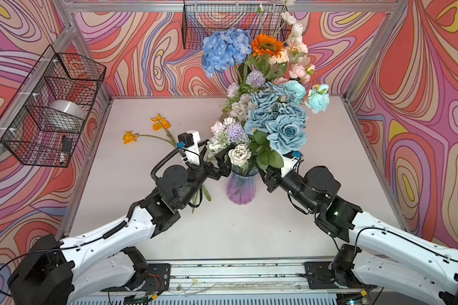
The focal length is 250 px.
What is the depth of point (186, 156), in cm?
63.5
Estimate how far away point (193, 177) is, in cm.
63.7
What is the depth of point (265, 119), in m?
0.62
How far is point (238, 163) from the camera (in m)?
0.68
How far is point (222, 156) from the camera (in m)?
0.64
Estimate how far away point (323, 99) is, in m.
0.70
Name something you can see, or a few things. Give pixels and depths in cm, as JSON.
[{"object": "blue hydrangea stem", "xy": [220, 51], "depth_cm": 72.6}, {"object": "cream pink rose stem", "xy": [297, 52], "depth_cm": 85.5}]
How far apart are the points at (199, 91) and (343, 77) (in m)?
0.70
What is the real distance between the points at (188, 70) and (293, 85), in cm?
57.0
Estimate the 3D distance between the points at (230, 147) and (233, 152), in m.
0.02
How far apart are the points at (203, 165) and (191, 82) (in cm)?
65.2
